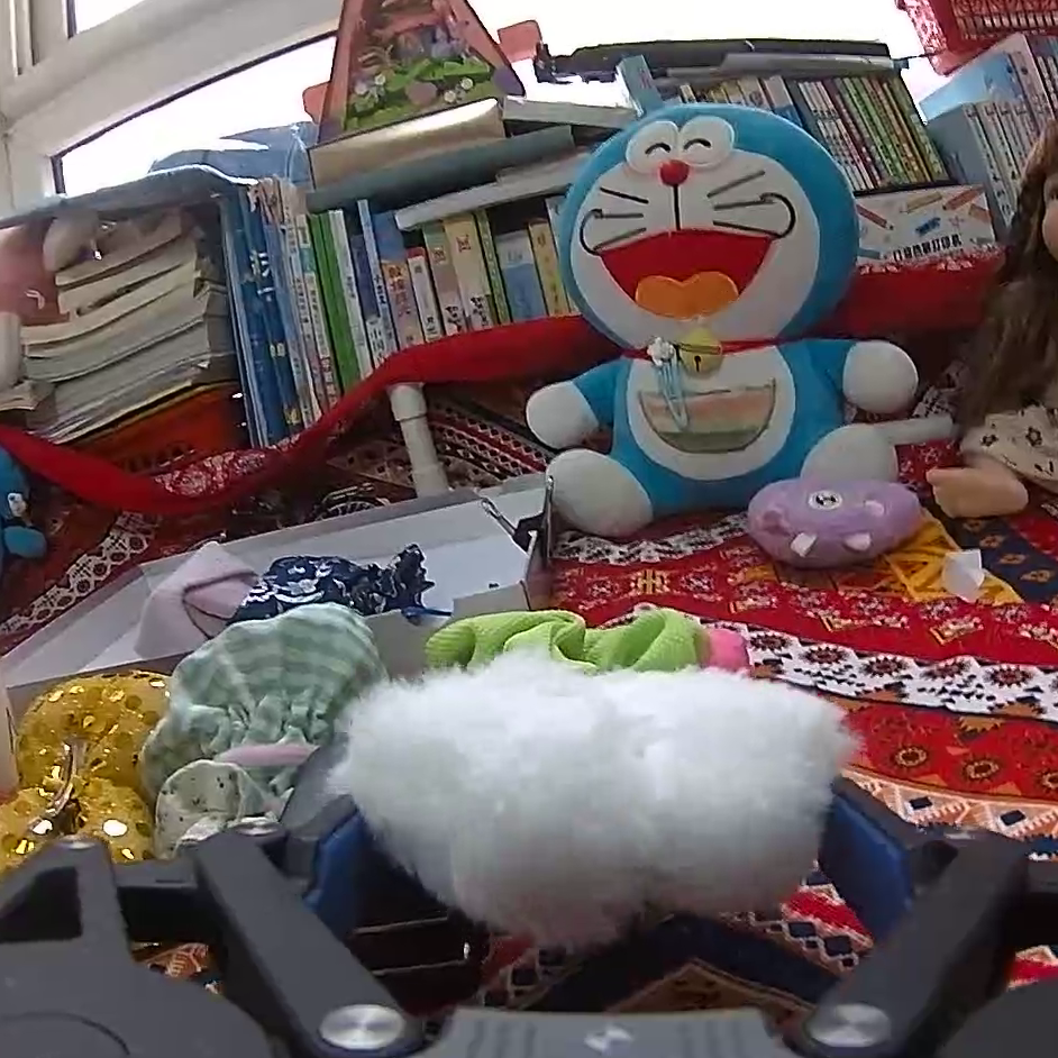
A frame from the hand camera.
distance from camera to the white open box at [464, 556] in cm? Return JSON.
=> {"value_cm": 49.7}
Where in the image do you see a purple plush, and how far from the camera (in cm)? Return JSON.
=> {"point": [835, 522], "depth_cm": 35.5}
Does this frame include the white fluffy scrunchie? Return JSON.
=> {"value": true}
